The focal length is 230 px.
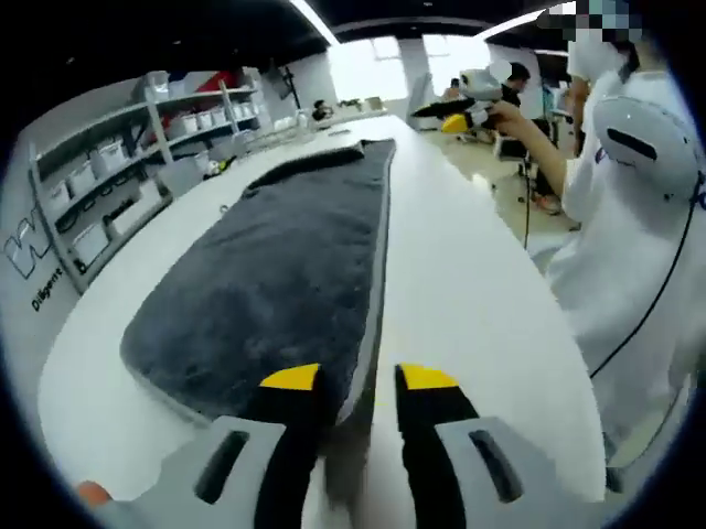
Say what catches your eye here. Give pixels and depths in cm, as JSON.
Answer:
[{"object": "dark grey towel", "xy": [276, 287], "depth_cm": 17.4}, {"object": "long white table", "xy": [463, 298], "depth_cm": 15.3}]

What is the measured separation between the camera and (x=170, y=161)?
5.470ft

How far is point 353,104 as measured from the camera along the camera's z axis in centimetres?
328.1

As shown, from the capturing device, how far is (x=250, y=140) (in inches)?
44.64

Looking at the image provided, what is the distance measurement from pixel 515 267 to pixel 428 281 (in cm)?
7.8

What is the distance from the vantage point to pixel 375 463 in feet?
0.270

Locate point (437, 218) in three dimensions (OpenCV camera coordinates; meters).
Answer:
(0.085, -0.049, 0.239)

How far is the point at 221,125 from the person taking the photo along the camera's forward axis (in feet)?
8.419

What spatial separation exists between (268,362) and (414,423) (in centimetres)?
9.6

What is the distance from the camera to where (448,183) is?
0.310 m

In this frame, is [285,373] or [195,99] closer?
[285,373]

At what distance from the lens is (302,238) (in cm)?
22.6

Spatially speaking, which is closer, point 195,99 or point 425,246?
point 425,246

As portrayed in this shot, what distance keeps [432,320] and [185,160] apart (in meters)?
2.684

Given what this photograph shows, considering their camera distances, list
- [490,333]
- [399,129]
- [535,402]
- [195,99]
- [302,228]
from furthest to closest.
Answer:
[195,99], [399,129], [302,228], [490,333], [535,402]

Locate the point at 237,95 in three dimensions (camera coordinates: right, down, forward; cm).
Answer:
(-233.3, -327.3, 319.1)

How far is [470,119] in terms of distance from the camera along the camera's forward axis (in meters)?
0.291

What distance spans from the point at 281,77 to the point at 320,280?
2.276m
